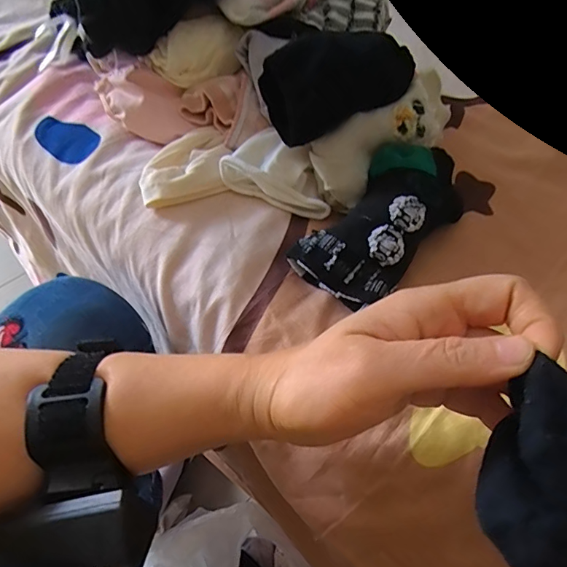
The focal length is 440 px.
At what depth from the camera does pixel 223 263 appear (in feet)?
1.009

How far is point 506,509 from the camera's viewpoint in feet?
0.503

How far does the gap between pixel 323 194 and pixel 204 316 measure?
0.411 ft

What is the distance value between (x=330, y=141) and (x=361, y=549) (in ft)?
0.863

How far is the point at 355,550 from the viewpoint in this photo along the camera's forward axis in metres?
0.272

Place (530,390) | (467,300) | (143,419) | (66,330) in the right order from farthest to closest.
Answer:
(66,330)
(143,419)
(467,300)
(530,390)

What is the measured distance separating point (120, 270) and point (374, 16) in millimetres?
279

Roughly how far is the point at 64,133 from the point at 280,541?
0.436 m

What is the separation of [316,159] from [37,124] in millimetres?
251

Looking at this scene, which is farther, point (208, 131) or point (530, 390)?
point (208, 131)

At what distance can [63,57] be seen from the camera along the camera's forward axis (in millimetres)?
415

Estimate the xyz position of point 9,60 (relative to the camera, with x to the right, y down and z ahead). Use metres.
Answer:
(-0.261, -0.212, 0.420)

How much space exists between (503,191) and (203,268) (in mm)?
242

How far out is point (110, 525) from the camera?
0.196 metres

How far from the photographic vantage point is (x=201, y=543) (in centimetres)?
44.5

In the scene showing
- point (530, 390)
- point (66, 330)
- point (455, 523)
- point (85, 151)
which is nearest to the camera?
point (530, 390)

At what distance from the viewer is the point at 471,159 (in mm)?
364

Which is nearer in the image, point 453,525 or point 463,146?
point 453,525

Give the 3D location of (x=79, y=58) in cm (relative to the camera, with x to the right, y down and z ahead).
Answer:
(-19.7, -21.7, 42.7)

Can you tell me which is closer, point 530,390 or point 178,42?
point 530,390

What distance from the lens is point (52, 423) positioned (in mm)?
204

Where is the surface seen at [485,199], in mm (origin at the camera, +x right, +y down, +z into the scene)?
(157, -65, 343)

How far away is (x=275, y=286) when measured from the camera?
0.302 m
